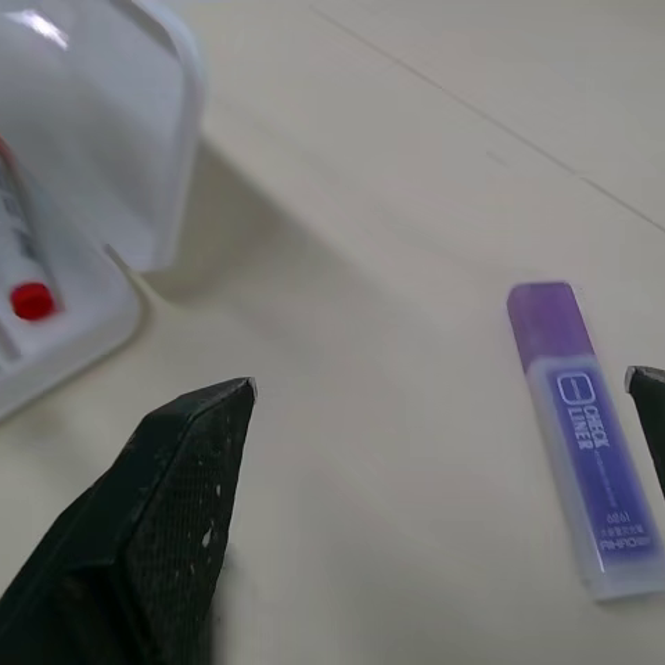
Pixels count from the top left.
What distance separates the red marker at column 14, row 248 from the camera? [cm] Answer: 20.6
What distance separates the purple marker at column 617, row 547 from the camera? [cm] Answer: 15.8
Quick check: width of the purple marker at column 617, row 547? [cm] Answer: 2.4
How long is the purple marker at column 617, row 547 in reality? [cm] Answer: 10.9
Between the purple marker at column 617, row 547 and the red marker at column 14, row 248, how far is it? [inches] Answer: 9.2
